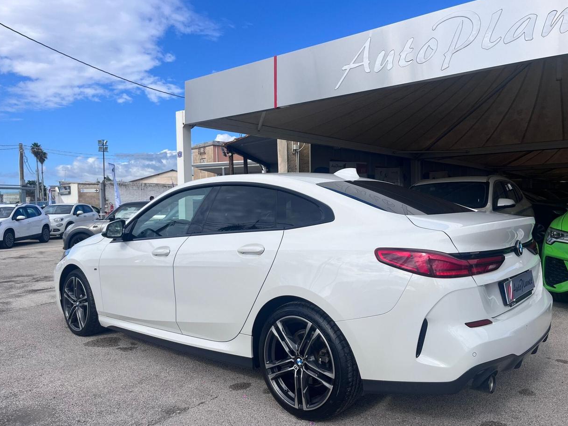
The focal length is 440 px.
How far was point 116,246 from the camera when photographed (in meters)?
4.00

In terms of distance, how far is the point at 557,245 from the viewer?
500 cm

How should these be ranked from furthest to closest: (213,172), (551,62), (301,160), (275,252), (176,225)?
(213,172)
(301,160)
(551,62)
(176,225)
(275,252)

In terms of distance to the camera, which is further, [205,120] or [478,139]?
[478,139]

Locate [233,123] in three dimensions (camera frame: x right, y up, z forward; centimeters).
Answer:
(-99, 176, 872)

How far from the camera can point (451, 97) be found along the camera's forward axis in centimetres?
873

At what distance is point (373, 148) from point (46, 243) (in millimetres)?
12834

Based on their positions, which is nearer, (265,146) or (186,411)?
(186,411)

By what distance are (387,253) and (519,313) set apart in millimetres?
933

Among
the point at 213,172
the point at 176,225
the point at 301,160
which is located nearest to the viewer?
the point at 176,225

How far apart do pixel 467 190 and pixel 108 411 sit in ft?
20.4

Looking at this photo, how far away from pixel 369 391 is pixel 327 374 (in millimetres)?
255

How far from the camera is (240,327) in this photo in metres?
3.01

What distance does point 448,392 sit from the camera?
7.51 ft

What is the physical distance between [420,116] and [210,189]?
7.50 meters

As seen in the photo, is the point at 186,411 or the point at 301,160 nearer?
the point at 186,411

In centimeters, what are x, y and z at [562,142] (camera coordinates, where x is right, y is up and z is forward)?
(738, 187, 1173)

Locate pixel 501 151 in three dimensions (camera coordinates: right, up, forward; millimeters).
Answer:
(6396, 1819, 13034)

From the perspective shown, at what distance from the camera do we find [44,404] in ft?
10.1

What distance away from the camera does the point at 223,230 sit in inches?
129

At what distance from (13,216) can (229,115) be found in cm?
1148

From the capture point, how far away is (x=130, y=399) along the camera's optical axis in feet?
10.2

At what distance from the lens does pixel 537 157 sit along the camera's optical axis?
1660 cm
